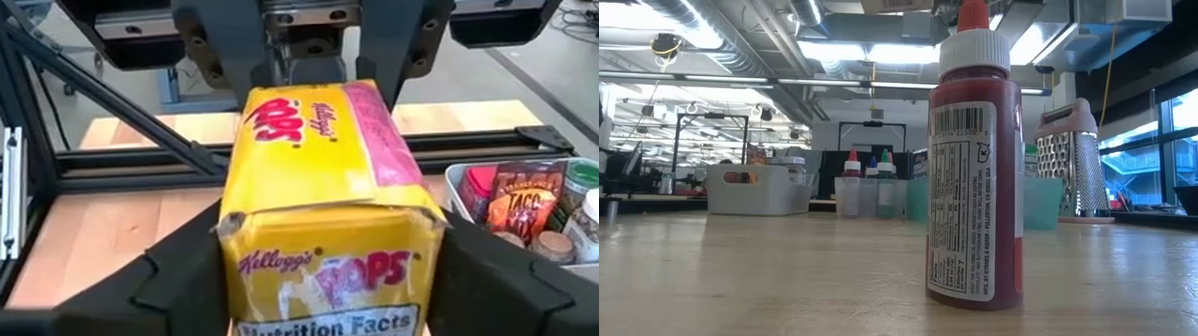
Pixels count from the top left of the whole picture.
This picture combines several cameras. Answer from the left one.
Pixel (289, 219): less than 5 cm from camera?
no
Answer this for the image: the box @ (322, 213) closer to the camera than pixel (200, 209)?
yes
Estimate depth: pixel (27, 150). Use a full sentence.
From the lens, pixel (27, 150) is about 54.6 cm away.
Find the distance between pixel (112, 172) and the camera. Use a full sentence.
Measured from the camera, pixel (112, 172) is 62.1 cm away.
For pixel (289, 41) and pixel (342, 316), how much farther from the camera is the first? Use a full sentence.
Behind pixel (342, 316), at a greater camera distance, sits pixel (289, 41), by 9.6 cm.
Please report the distance between the lens and pixel (146, 315). Use a full sentence.
The camera's distance to pixel (146, 315) comes out to 5.6 cm.
How far from the box @ (322, 213) is pixel (112, 172)? Use a full sentence.
A straight line from pixel (112, 172) to the box @ (322, 213) would be 59.8 cm long.
